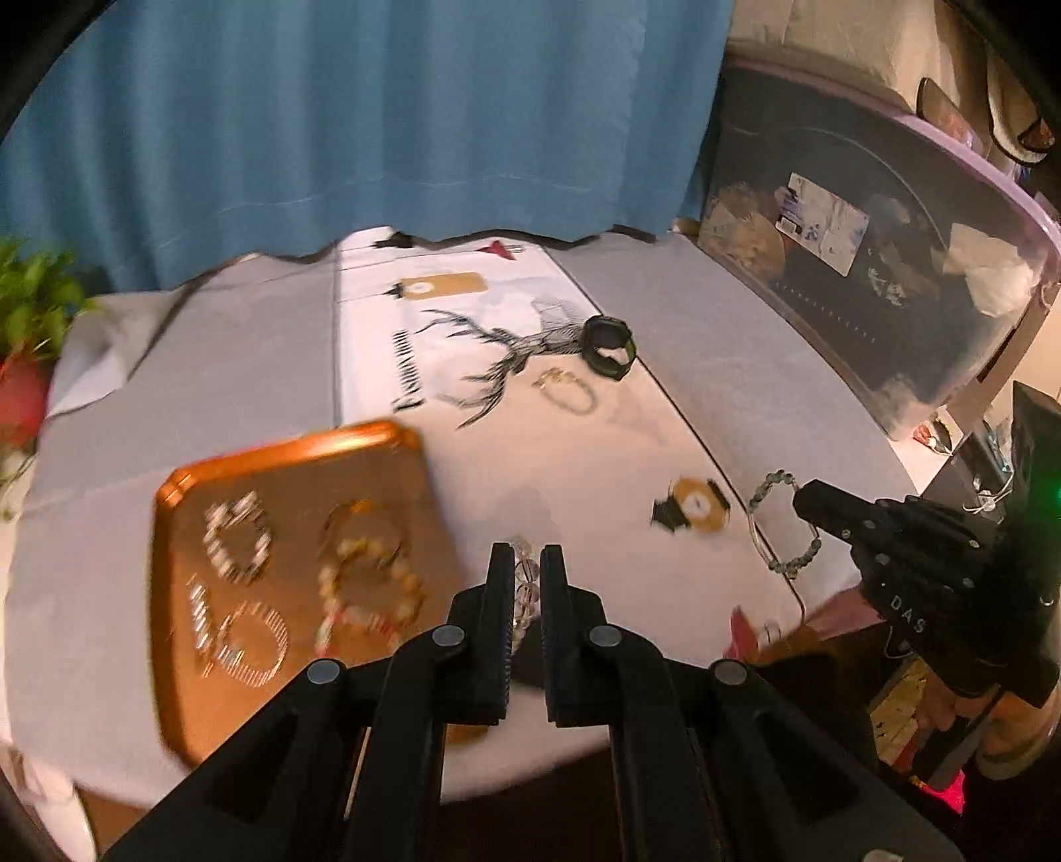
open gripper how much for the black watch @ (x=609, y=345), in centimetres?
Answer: approx. 6.5cm
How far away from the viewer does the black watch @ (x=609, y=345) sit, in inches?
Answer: approx. 16.2in
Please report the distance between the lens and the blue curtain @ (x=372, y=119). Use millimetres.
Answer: approx. 408mm
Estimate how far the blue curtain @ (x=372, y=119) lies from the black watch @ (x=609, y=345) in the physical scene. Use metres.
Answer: approx. 0.475m
